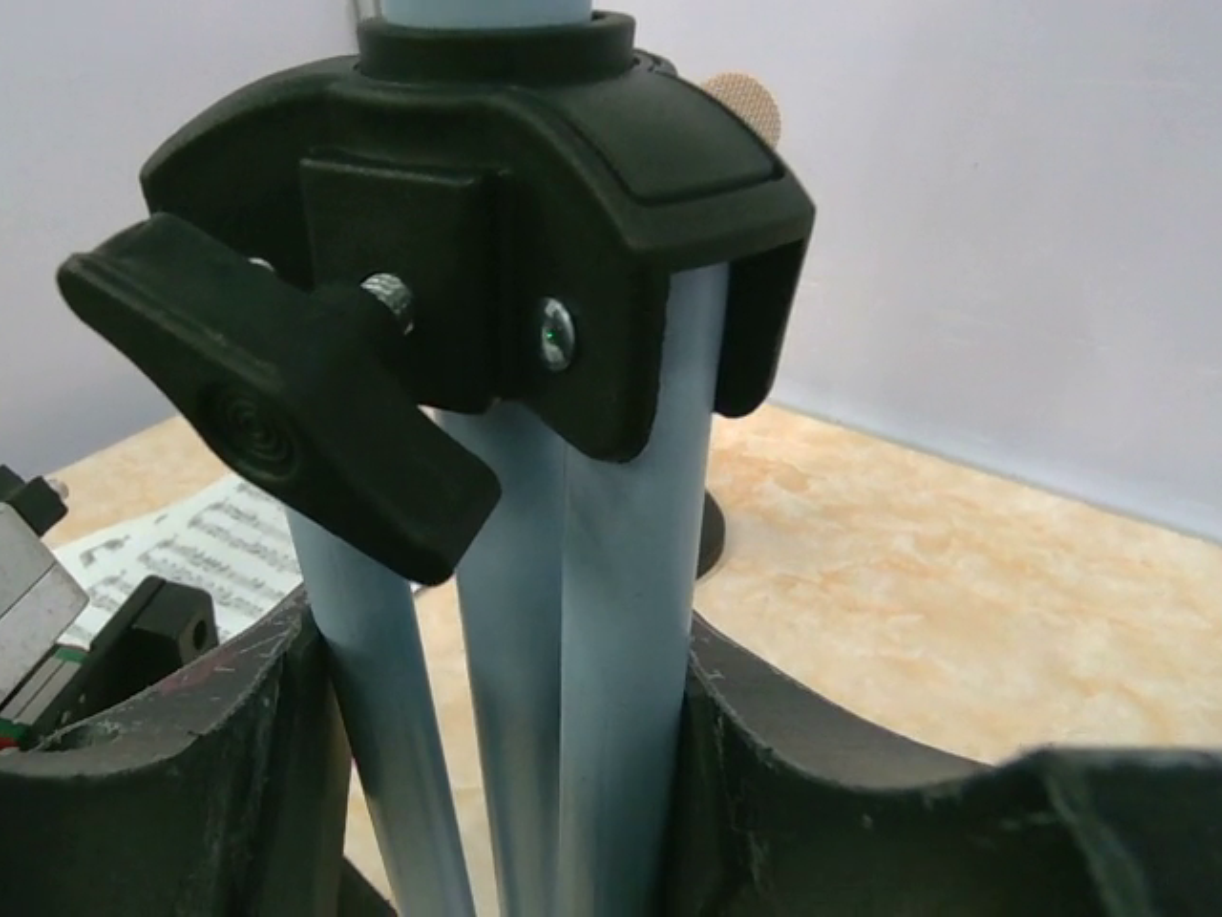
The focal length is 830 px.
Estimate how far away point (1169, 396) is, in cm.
48.7
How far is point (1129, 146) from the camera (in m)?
0.450
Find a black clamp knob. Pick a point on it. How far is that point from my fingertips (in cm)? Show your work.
Where the fingertips would meet: at (496, 578), depth ≈ 14.9 cm
Black clamp knob: at (266, 354), depth ≈ 6.5 cm
Ahead = object depth - fingertip depth = 6.5 - 14.9 = -8.4 cm
Right of the fingertips ≈ -1.6 cm
Down from the fingertips ≈ -2.9 cm
Straight-line distance = √(ahead² + right² + down²) = √((-8.4)² + (-1.6)² + (-2.9)²) = 9.0 cm
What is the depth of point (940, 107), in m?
0.505
